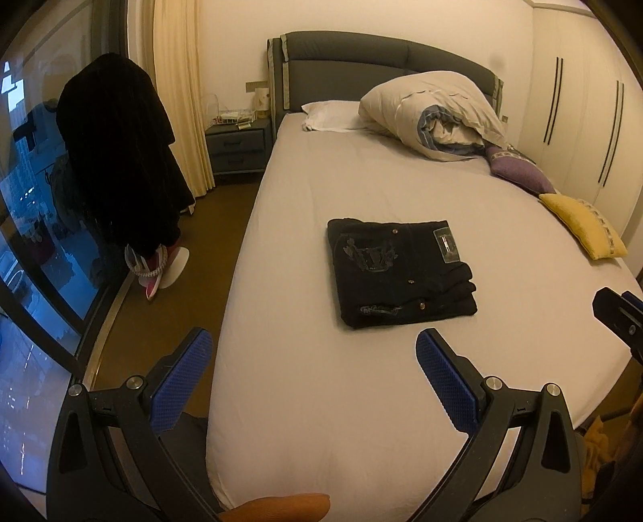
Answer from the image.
Is the bed seen at (362, 402) more distant from the camera than 10 cm? Write 1 for yes and 0 for no.
Answer:
1
